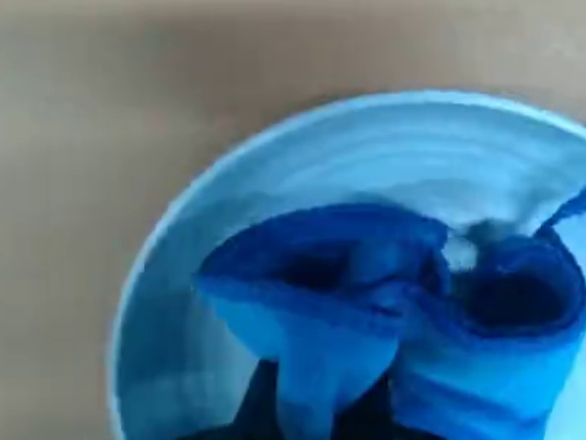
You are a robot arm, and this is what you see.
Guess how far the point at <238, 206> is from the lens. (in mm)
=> 179 mm.
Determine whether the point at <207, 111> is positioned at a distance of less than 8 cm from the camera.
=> No
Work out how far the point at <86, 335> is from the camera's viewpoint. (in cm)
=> Around 21.4 cm.
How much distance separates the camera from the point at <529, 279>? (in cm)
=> It's 16.3 cm away.
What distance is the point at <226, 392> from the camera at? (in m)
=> It's 0.206 m away.
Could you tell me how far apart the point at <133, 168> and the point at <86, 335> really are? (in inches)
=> That's roughly 2.6 in.
